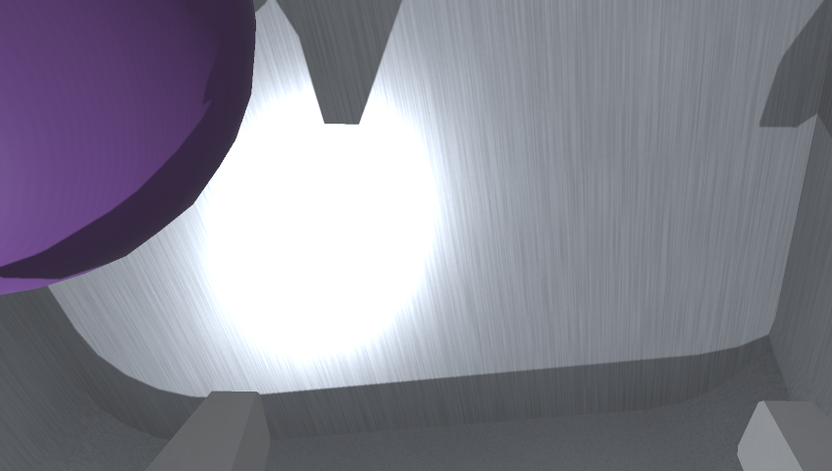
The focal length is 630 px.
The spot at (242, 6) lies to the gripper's left.
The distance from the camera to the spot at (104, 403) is 0.17 metres.
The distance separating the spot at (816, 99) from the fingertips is 0.08 metres.
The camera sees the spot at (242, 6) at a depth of 0.07 metres.
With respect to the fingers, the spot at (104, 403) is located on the left.
